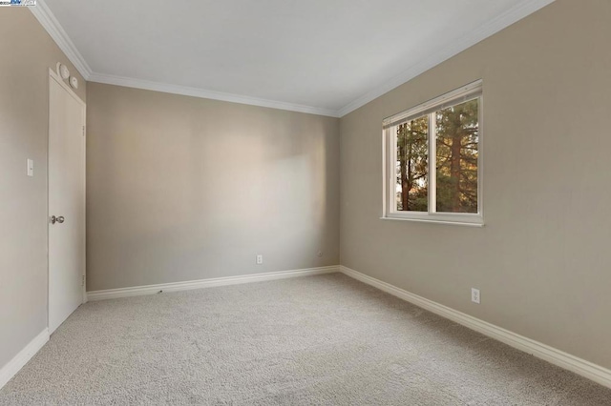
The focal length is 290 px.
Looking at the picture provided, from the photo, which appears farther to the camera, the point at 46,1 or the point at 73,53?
the point at 73,53

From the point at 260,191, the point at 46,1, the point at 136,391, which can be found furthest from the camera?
the point at 260,191

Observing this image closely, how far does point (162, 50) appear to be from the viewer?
106 inches

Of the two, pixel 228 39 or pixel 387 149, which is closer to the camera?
pixel 228 39

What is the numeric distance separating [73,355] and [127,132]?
91.8 inches

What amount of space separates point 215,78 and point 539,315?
370 cm

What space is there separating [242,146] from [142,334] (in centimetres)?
244

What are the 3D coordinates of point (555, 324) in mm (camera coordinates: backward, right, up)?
(-1923, 1668, -813)

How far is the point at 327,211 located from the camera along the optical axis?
14.6 ft

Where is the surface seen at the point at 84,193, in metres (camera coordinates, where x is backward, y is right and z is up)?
(-3.11, -2.39, 0.10)

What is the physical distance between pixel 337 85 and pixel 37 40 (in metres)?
2.76

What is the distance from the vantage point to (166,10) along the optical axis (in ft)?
7.03

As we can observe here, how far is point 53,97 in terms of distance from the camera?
7.84 feet

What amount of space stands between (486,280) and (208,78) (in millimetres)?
3434

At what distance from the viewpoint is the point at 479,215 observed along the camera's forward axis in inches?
95.9

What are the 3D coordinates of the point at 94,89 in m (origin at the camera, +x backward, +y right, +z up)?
(-3.20, -2.34, 1.27)

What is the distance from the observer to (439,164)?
115 inches

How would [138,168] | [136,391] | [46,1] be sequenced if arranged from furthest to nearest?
[138,168] → [46,1] → [136,391]

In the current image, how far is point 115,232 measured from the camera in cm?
326

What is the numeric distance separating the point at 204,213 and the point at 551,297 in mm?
3460

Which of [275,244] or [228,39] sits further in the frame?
[275,244]

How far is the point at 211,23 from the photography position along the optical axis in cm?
230

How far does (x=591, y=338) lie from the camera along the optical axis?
5.77 feet
